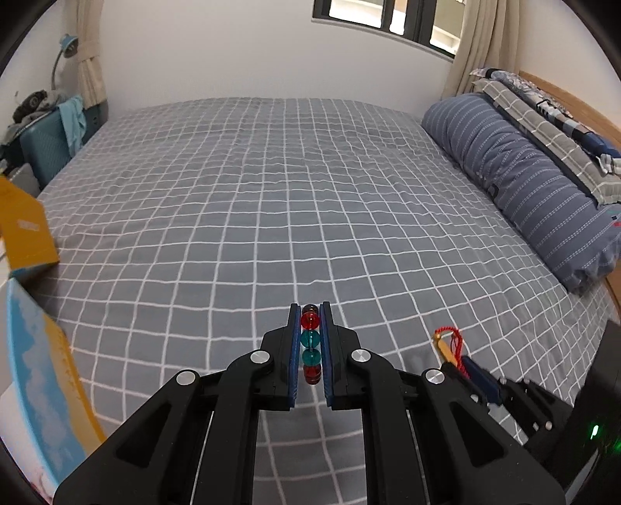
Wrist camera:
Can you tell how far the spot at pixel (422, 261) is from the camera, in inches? 14.0 inches.
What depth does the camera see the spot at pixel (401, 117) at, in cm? 84.6 centimeters.
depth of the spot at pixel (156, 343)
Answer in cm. 20.9 centimeters.
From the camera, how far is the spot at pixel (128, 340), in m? 0.202 meters.
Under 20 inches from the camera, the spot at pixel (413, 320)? Yep.
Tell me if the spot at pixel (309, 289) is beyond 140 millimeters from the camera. Yep.
